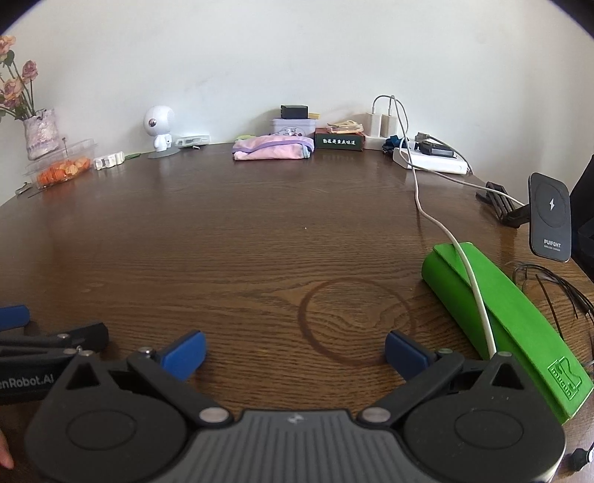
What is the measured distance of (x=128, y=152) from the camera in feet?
2.20

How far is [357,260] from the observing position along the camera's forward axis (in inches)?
9.12

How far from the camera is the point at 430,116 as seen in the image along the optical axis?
0.58 meters

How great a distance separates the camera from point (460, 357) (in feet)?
0.26

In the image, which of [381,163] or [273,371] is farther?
[381,163]

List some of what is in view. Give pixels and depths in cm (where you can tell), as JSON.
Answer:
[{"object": "power strip", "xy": [431, 160], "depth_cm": 45.3}, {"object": "white cable", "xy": [438, 223]}, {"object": "green case", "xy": [498, 320], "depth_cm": 12.9}, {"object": "phone charger stand", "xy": [550, 219]}]

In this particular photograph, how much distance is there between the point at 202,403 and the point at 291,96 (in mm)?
702

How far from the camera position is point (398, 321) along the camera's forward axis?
0.18 m

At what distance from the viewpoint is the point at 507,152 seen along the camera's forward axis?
0.59 meters

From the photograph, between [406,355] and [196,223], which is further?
[196,223]

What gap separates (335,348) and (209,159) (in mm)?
494

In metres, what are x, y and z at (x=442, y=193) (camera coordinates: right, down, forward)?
(0.226, -0.115, 0.376)

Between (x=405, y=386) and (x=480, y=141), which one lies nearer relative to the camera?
(x=405, y=386)

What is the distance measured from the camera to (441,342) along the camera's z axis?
0.16 metres

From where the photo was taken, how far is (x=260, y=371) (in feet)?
0.48

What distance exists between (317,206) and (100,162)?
637 millimetres

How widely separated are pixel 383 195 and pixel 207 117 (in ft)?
1.76

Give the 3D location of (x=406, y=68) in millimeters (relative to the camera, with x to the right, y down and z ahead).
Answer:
(273, -498, 516)
